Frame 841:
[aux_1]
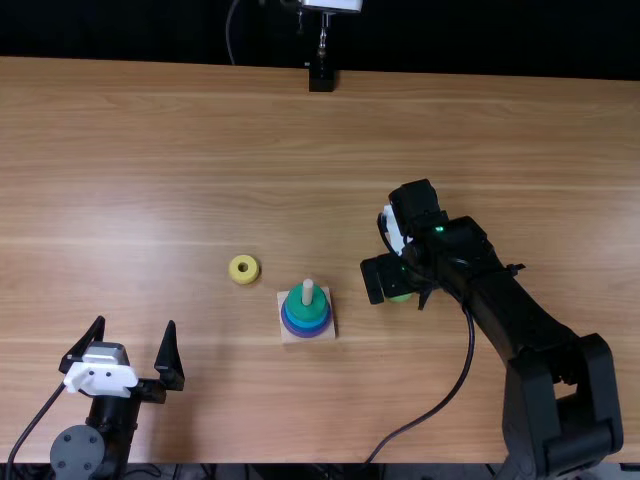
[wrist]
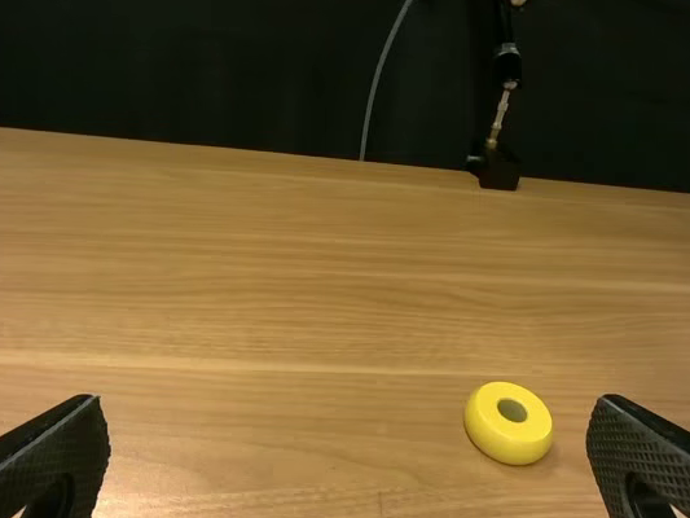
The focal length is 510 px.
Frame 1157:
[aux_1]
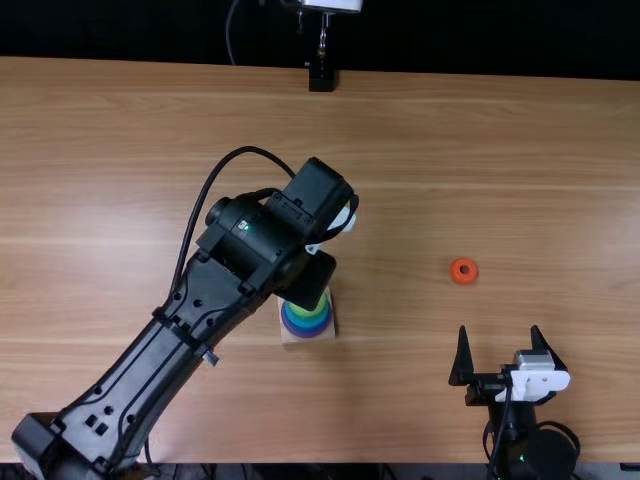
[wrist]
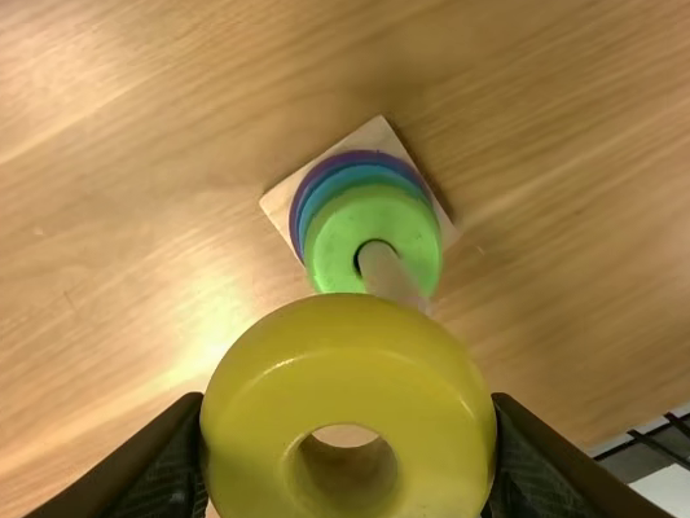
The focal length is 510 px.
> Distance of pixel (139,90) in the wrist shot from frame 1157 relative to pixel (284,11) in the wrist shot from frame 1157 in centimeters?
approximately 9.3 cm
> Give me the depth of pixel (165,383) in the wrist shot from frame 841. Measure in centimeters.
approximately 28.8 cm
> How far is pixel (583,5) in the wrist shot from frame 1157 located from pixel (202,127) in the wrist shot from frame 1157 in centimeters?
approximately 22.8 cm
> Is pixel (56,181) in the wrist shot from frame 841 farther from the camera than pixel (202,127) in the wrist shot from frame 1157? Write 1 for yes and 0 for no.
1
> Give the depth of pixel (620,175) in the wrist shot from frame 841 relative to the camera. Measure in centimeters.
approximately 74.4 cm
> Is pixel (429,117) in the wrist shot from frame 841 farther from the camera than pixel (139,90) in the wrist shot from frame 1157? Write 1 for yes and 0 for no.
1
